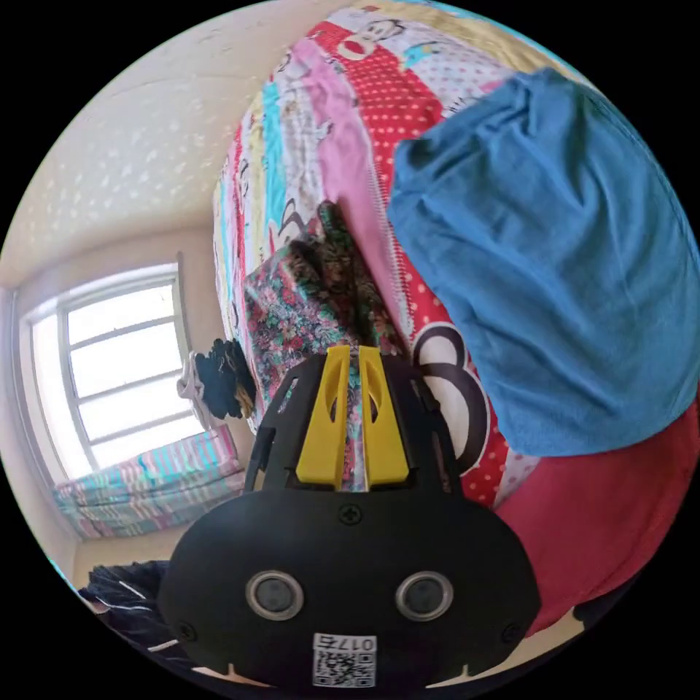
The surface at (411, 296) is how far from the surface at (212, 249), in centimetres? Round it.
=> ~161 cm
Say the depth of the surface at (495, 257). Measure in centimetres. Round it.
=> ~9 cm
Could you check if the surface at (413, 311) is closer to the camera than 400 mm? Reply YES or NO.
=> YES
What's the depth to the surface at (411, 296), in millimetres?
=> ~168 mm
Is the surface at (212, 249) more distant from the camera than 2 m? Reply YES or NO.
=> NO
